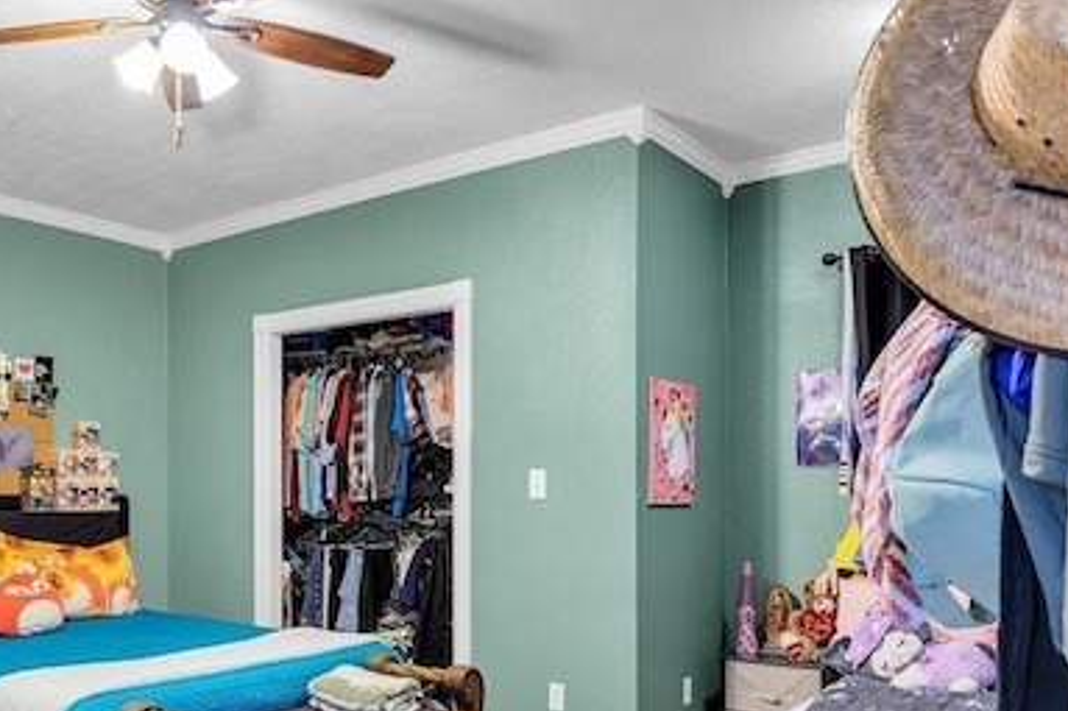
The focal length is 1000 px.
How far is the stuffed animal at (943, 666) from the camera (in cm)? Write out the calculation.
Edge pixels: (890, 678), (996, 677)
True span ≈ 30.8 cm
Apparent span = sqrt((996 - 890)^2 + (678 - 677)^2) = 106 px
Distance = focal length * true span / apparent span = 1000 * 30.8 / 106 = 290.6 cm
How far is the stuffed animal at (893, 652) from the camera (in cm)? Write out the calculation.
Edge pixels: (913, 631), (879, 678)
True span ≈ 19.1 cm
Apparent span = sqrt((913 - 879)^2 + (678 - 631)^2) = 58 px
Distance = focal length * true span / apparent span = 1000 * 19.1 / 58 = 329.3 cm
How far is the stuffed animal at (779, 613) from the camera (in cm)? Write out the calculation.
Edge pixels: (785, 585), (774, 651)
True span ≈ 27.6 cm
Apparent span = sqrt((785 - 774)^2 + (651 - 585)^2) = 67 px
Distance = focal length * true span / apparent span = 1000 * 27.6 / 67 = 411.9 cm
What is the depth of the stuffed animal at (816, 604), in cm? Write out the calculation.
Edge pixels: (821, 572), (817, 649)
True span ≈ 30.6 cm
Apparent span = sqrt((821 - 817)^2 + (649 - 572)^2) = 77 px
Distance = focal length * true span / apparent span = 1000 * 30.6 / 77 = 397.4 cm
